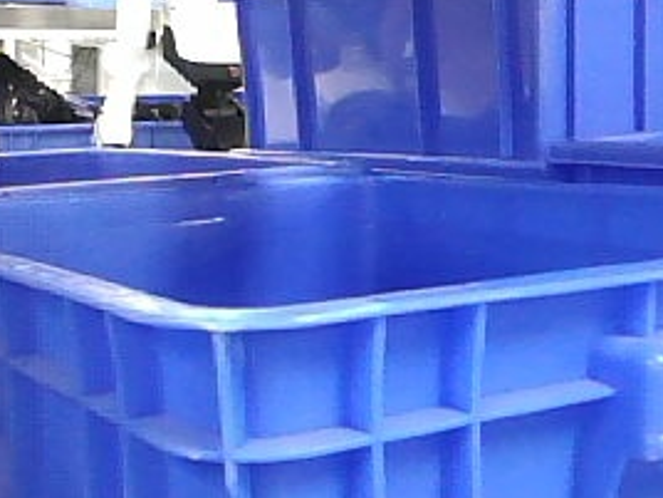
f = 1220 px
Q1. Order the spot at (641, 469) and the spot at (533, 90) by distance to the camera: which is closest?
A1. the spot at (641, 469)

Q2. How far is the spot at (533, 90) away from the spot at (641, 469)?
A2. Best guess: 585 millimetres.

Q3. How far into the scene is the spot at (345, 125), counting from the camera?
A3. Somewhere near 1062 millimetres.

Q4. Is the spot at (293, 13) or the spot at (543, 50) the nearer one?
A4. The spot at (543, 50).

